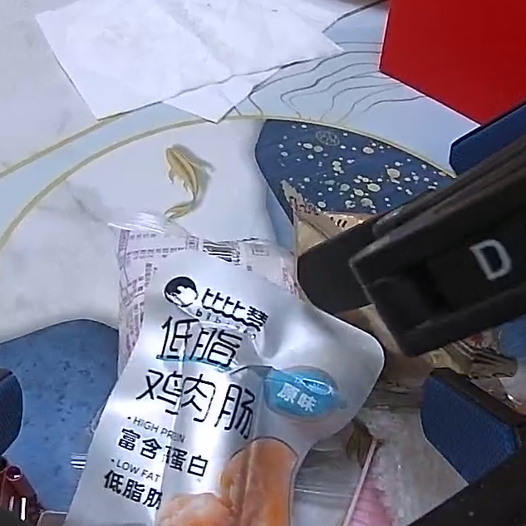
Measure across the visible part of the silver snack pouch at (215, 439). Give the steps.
Actual size: about 5.4 cm
Edges: (112, 392), (294, 475)
Apparent size = sqrt((294 - 112)^2 + (475 - 392)^2) = 200 px
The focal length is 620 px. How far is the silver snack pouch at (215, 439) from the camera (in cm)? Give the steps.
Depth = focal length * actual size / apparent size = 620 * 5.4 / 200 = 16.7 cm
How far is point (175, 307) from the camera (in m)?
0.172
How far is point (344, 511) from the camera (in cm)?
18.5
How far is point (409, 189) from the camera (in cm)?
29.6
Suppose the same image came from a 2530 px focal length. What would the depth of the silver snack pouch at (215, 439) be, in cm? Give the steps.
Depth = focal length * actual size / apparent size = 2530 * 5.4 / 200 = 68.3 cm
